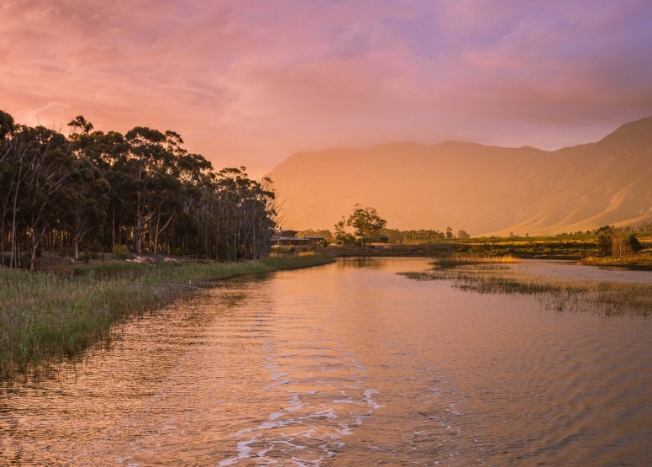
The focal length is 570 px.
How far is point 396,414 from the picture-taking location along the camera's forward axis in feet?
37.9

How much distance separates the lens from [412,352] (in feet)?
59.1

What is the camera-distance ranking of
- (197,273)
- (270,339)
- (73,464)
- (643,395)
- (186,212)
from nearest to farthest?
1. (73,464)
2. (643,395)
3. (270,339)
4. (197,273)
5. (186,212)

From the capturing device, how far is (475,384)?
1399cm

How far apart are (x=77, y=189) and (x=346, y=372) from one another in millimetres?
46901

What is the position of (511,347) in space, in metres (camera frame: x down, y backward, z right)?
(3.74, -18.58, 6.06)

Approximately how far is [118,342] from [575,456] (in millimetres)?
14400

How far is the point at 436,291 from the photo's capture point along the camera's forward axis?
1574 inches

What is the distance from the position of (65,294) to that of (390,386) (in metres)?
14.6

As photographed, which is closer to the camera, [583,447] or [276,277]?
[583,447]

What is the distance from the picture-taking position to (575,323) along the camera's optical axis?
23.8 m

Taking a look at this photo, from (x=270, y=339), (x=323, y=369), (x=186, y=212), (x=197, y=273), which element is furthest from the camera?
(x=186, y=212)

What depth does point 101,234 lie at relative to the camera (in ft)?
240

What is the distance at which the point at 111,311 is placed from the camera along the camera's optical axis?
23391mm

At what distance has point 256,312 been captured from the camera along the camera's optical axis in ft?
89.8

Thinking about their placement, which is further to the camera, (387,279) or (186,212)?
(186,212)

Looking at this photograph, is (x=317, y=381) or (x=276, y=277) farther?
(x=276, y=277)

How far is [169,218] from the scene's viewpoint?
2955 inches

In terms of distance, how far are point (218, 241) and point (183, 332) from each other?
51555mm

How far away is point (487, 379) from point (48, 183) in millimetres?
40077

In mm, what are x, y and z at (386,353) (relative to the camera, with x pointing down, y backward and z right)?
(3757, -17750, 1905)

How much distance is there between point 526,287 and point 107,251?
51.9 meters

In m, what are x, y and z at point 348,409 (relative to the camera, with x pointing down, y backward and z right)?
(3.69, -11.91, 0.47)
